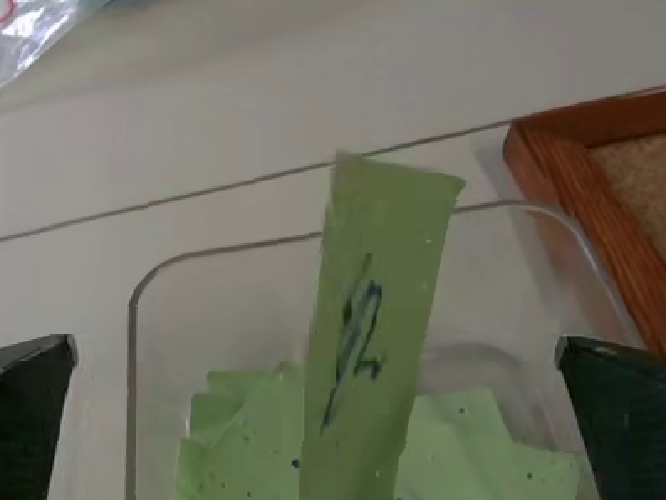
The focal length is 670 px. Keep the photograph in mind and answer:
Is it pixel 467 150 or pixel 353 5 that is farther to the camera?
pixel 353 5

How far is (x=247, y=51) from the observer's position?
31.0cm

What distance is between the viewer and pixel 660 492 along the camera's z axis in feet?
0.258

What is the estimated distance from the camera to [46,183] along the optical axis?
260 mm

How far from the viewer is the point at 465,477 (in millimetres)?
148

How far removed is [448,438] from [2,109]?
257 millimetres

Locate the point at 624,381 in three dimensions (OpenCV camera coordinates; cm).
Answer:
(3.6, 1.6, 8.5)

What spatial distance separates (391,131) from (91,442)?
6.12 inches

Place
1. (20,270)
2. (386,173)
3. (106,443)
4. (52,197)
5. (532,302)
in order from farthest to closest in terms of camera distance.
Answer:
1. (52,197)
2. (20,270)
3. (532,302)
4. (106,443)
5. (386,173)

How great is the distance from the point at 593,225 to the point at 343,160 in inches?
5.68

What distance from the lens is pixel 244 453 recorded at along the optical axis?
0.502ft

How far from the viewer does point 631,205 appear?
21.5cm

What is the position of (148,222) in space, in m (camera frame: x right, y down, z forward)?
(-0.067, -0.010, 0.238)

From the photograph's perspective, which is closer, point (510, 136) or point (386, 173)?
point (386, 173)

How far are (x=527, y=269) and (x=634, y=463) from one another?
4.93 inches

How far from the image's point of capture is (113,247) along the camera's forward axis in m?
0.231

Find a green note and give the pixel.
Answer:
[373,358]

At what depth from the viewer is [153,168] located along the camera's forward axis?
10.20 inches
